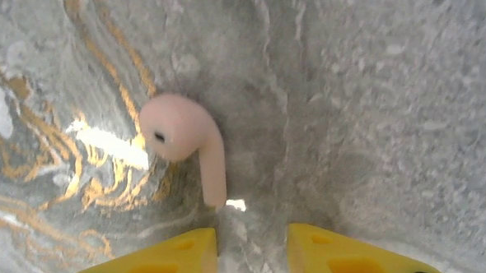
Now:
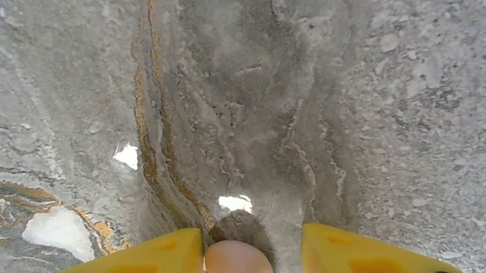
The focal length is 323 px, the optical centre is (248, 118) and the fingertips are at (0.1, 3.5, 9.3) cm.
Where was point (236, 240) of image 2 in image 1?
[176, 95]
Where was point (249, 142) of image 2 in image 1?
out of view
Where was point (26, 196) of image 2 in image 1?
out of view
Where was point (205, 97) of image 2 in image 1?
out of view
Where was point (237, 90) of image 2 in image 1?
out of view
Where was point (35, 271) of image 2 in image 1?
out of view
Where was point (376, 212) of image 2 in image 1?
[344, 63]
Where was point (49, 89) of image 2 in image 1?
out of view
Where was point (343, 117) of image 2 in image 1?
out of view
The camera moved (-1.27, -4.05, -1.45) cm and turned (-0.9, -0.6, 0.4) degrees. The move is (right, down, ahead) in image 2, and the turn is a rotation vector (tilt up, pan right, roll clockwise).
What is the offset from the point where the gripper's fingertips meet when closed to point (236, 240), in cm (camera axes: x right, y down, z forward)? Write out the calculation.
Match in image 1: (176, 95)
Lens distortion: small
Without the rotation = (176, 95) rotated by (0.9, 0.6, -0.4) degrees = (179, 90)
Parallax in y = 90 - 240 = -150 px
Pixels from centre = 90 - 118 = -28 px
Depth = (focal length * move down - pixels from centre * move ahead) / parallax = (323 * (-4.05) - (-28) * (-1.45)) / (-150) = (-1308.15 - 40.6) / (-150) = -1348.75 / (-150) = 9.0 cm
Right of the camera = (x - centre x) * depth / focal length = (236 - 248) * 9.0 / 323 = -0.3 cm
Down from the camera = (y - centre y) * depth / focal length = (240 - 118) * 9.0 / 323 = 3.4 cm
From the fingertips = (right, down, depth) - fingertips = (-0.3, 3.4, 9.0) - (0.1, 3.5, 9.3) = (-0.4, -0.1, -0.3) cm
Would closing now pinch that exact spot? yes
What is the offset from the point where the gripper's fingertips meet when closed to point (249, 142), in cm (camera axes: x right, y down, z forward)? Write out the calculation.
Match in image 1: out of view, so can't triangulate
Depth by eye: about 8.2 cm
Right of the camera = (x - centre x) * depth / focal length = (249 - 248) * 8.2 / 323 = 0.0 cm
Down from the camera = (y - centre y) * depth / focal length = (142 - 118) * 8.2 / 323 = 0.6 cm
From the fingertips = (right, down, depth) - fingertips = (0.0, 0.6, 8.2) - (0.1, 3.5, 9.3) = (-0.1, -2.9, -1.1) cm
Would closing now pinch that exact spot? no
